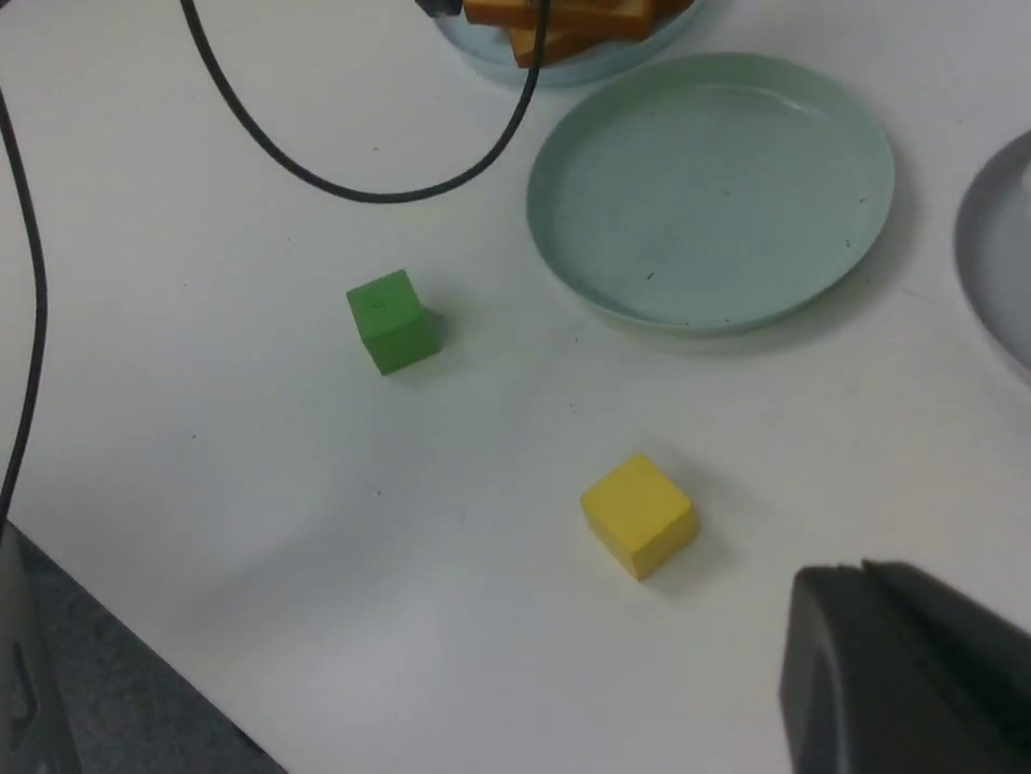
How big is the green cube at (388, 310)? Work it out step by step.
Real size ≈ 4.7 cm
Opposite edges: (375, 280), (411, 363)
Size in the image = √((411 - 375)² + (363 - 280)²) = 90 px
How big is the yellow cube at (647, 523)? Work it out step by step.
Real size ≈ 4.4 cm
Opposite edges: (608, 474), (672, 554)
Size in the image = √((672 - 608)² + (554 - 474)²) = 102 px
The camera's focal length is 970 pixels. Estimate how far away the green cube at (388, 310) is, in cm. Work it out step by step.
Depth = focal length × real size / size in the image = 970 × 4.7 / 90 = 50.7 cm
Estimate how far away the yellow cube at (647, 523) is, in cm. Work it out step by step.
Depth = focal length × real size / size in the image = 970 × 4.4 / 102 = 41.8 cm
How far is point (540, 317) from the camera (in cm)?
51.8
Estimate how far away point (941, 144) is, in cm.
51.1
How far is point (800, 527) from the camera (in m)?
0.427
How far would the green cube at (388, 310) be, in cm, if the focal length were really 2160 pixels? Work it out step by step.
Depth = focal length × real size / size in the image = 2160 × 4.7 / 90 = 112.8 cm
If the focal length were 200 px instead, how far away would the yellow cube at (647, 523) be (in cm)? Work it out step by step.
Depth = focal length × real size / size in the image = 200 × 4.4 / 102 = 8.6 cm
